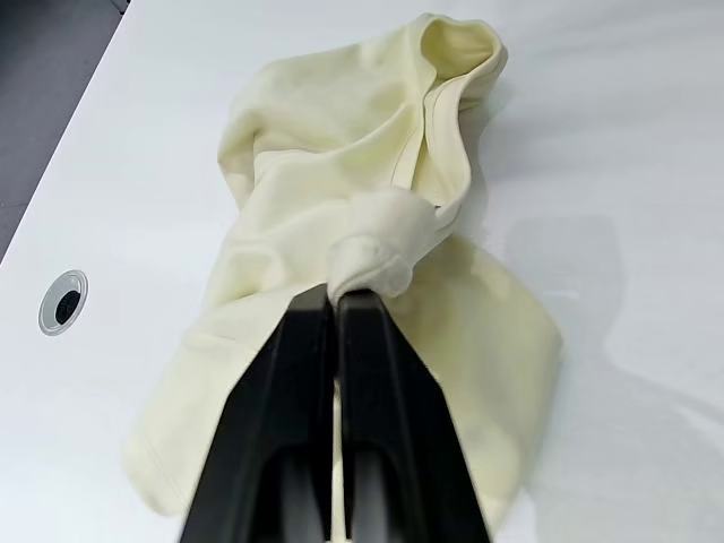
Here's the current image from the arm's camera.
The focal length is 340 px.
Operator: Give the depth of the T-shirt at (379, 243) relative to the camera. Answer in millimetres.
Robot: About 88mm.
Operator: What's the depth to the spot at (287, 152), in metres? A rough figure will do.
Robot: I'd say 0.20m.
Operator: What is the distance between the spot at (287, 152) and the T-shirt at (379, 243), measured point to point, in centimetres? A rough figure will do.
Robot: About 14cm.
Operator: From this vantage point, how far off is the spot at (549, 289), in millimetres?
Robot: It's roughly 167mm from the lens.
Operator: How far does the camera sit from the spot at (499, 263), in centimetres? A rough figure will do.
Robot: Depth: 17cm.
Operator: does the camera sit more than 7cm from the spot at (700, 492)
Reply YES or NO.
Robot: YES
